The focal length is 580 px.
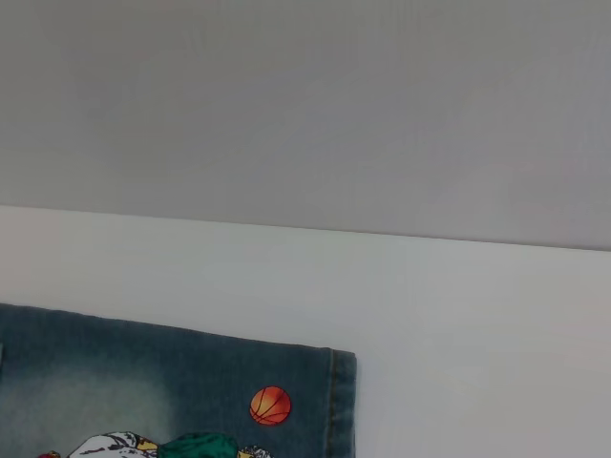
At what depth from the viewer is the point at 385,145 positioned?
1.397 feet

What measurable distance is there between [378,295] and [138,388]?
18.5cm

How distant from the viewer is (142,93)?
16.73 inches

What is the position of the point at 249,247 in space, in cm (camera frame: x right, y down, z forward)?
(-5.3, 1.5, 49.5)

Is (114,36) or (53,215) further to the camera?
(53,215)

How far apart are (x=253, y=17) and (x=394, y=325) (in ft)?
0.767

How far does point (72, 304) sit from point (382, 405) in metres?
0.251

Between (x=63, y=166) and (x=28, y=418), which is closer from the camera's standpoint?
(x=28, y=418)

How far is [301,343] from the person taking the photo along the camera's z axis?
41.6cm

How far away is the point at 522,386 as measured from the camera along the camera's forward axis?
38.3 cm

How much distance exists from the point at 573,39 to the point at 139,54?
0.278 metres

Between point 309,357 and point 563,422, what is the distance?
165 millimetres

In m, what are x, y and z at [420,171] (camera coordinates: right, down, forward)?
(0.082, -0.045, 0.439)

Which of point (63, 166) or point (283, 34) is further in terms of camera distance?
point (63, 166)

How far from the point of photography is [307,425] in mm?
365

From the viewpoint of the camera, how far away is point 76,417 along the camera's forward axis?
0.377 metres

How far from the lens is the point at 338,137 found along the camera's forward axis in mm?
428

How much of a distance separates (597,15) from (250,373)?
1.001ft

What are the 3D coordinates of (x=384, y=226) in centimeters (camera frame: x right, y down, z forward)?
(6.2, -0.3, 49.1)

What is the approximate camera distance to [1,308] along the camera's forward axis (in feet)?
1.421

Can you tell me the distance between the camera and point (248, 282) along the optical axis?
46.2 centimetres
